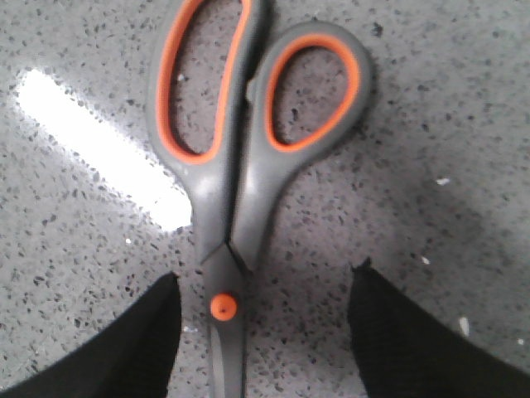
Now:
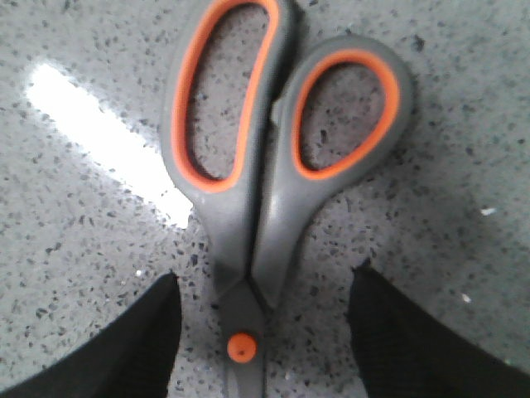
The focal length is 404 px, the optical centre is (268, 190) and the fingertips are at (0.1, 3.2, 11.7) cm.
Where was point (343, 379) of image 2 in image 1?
[316, 337]
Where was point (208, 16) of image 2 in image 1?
[187, 5]
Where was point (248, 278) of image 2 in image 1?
[229, 243]
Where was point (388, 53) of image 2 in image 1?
[350, 38]
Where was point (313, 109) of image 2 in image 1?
[285, 89]
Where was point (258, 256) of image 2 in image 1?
[237, 223]
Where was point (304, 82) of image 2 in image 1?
[275, 63]
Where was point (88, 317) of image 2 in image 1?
[82, 284]
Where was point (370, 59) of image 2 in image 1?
[334, 42]
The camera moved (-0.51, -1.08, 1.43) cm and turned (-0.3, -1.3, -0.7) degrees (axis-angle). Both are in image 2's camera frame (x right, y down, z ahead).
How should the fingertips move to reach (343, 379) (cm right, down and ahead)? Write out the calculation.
Match in image 1: (316, 337)
Lens distortion: small
With the camera's turn undone = (316, 337) rotated by (0.3, 1.3, 0.7) degrees = (323, 336)
Disparity in y = 336 - 379 = -43 px
Pixels from centre = 336 - 190 = 146 px
Depth = (focal length * move down - pixels from centre * move ahead) / disparity = (404 * (-1.08) - 146 * 1.43) / (-43) = (-436.32 - 208.78) / (-43) = -645.1 / (-43) = 15.0 cm
Right of the camera = (x - centre x) * depth / focal length = (343 - 268) * 15.0 / 404 = 2.8 cm
Down from the camera = (y - centre y) * depth / focal length = (379 - 190) * 15.0 / 404 = 7.0 cm
From the fingertips = (right, down, depth) - fingertips = (2.8, 7.0, 15.0) - (0.1, 3.2, 11.7) = (2.7, 3.8, 3.3) cm
Between the fingers? no
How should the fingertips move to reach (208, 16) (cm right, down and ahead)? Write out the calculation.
Match in image 1: (187, 5)
Lens distortion: small
With the camera's turn undone = (187, 5) rotated by (0.3, 1.3, 0.7) degrees = (199, 2)
Disparity in y = 2 - 16 = -14 px
Pixels from centre = 2 - 190 = -188 px
Depth = (focal length * move down - pixels from centre * move ahead) / disparity = (404 * (-1.08) - (-188) * 1.43) / (-14) = (-436.32 - (-268.84)) / (-14) = -167.48 / (-14) = 12.0 cm
Right of the camera = (x - centre x) * depth / focal length = (208 - 268) * 12.0 / 404 = -1.8 cm
Down from the camera = (y - centre y) * depth / focal length = (16 - 190) * 12.0 / 404 = -5.2 cm
From the fingertips = (right, down, depth) - fingertips = (-1.8, -5.2, 12.0) - (0.1, 3.2, 11.7) = (-1.9, -8.4, 0.3) cm
Between the fingers? no
